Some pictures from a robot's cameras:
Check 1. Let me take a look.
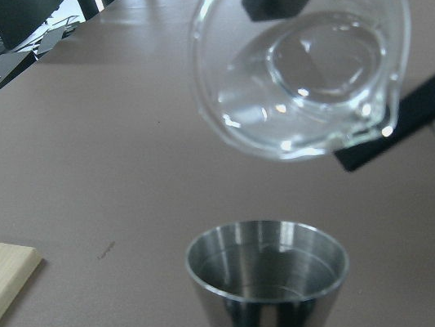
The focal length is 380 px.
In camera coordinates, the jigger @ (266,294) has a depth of 135 millimeters.
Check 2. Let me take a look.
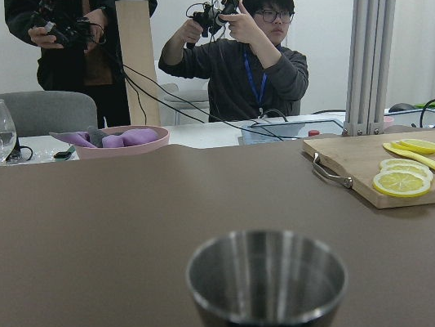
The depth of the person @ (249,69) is 1437 millimeters.
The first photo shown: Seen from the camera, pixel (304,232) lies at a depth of 127 millimeters.
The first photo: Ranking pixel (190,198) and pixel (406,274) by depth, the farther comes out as pixel (190,198).
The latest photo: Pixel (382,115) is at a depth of 667 millimeters.
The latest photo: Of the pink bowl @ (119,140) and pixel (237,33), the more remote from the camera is pixel (237,33).
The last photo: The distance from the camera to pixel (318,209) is 417 millimeters.
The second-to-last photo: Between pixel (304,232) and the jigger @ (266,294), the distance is 28 millimeters.
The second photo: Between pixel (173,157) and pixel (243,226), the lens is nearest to pixel (243,226).
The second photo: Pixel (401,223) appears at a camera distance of 376 millimeters.
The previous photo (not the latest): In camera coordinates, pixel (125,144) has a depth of 504 millimeters.
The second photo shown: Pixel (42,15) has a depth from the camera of 1295 millimeters.
